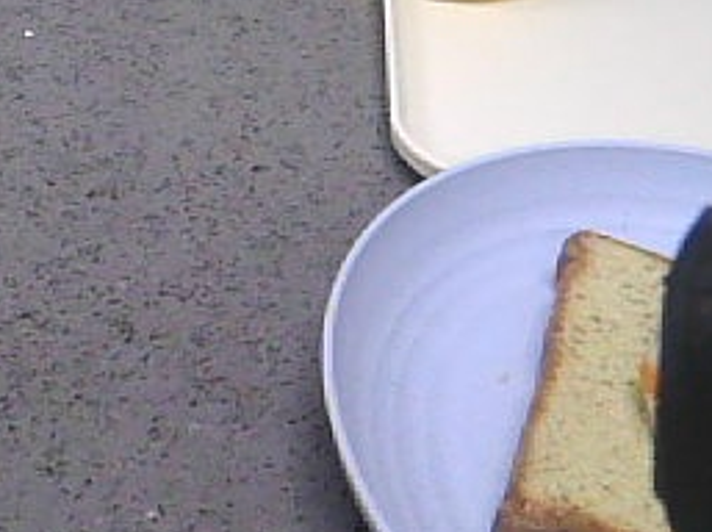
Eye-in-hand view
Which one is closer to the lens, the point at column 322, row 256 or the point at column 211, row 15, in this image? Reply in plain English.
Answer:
Closer: the point at column 322, row 256
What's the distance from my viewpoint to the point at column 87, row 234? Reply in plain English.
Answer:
411 mm from the camera.
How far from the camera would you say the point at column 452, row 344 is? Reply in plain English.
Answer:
Estimated at 392 mm.
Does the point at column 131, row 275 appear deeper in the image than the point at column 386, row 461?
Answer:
yes
